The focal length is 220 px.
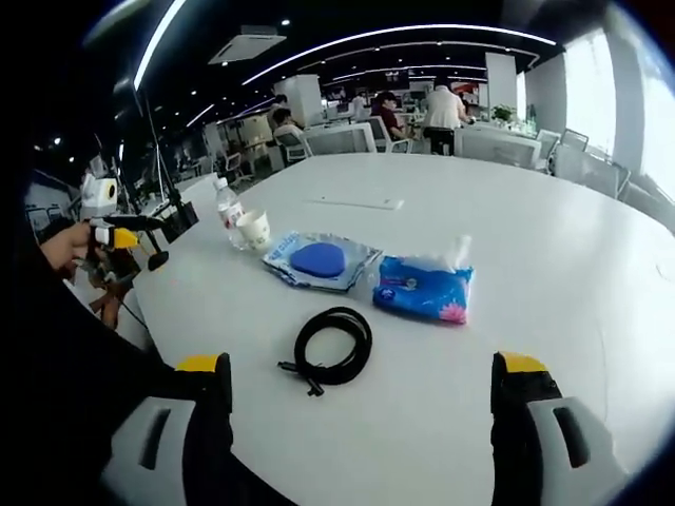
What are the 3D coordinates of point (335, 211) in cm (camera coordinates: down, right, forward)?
(-12.1, -5.2, 58.6)

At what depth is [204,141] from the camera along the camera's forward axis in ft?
13.048

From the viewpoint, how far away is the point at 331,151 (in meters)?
1.258

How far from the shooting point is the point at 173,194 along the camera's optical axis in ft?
2.708

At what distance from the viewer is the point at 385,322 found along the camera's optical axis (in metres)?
0.299

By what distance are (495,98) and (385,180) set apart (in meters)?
4.467

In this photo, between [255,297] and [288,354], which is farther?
[255,297]

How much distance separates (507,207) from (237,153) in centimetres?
529.0

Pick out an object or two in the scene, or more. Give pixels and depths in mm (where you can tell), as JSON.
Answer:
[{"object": "blue tissue pack", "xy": [424, 286], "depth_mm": 292}, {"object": "coiled black cable", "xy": [332, 346]}, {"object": "white desk", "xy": [548, 274]}, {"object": "water bottle", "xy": [226, 215]}, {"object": "paper cup", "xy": [253, 229], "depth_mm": 434}]

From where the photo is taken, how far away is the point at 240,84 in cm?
397.0

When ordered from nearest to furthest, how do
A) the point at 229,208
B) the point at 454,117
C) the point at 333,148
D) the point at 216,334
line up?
the point at 216,334
the point at 229,208
the point at 333,148
the point at 454,117

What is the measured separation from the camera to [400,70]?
2493 millimetres

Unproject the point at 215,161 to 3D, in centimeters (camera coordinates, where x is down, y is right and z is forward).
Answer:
(-217.3, -319.7, 403.0)

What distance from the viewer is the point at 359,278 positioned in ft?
1.199

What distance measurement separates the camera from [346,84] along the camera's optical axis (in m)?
3.031

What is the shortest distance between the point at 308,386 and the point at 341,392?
4.2cm

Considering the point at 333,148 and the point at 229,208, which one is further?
the point at 333,148

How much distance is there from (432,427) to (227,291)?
1.387 ft
